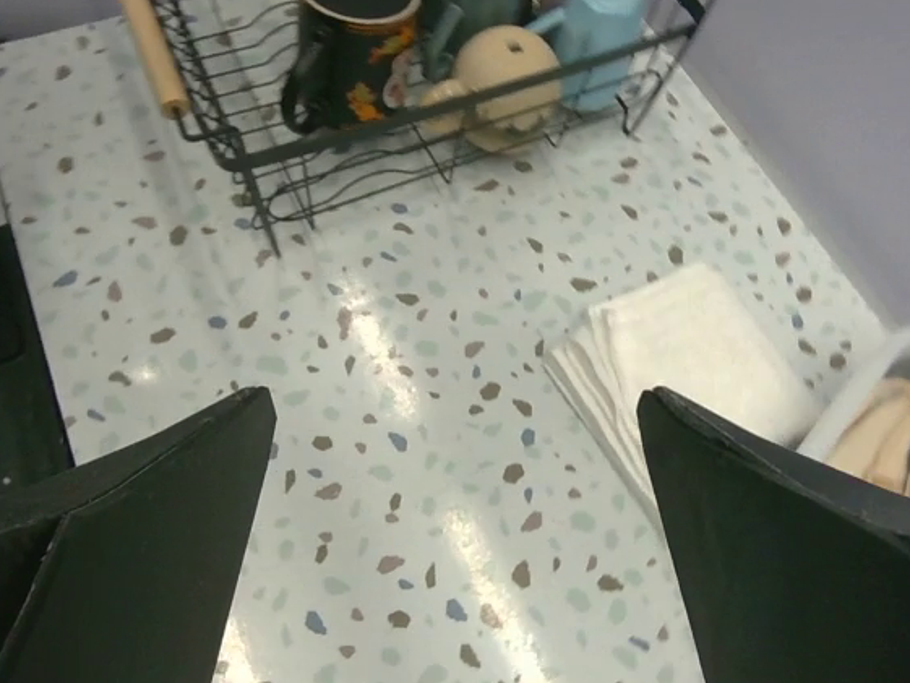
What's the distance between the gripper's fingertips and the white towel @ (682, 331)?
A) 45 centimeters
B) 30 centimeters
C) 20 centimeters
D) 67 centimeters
A
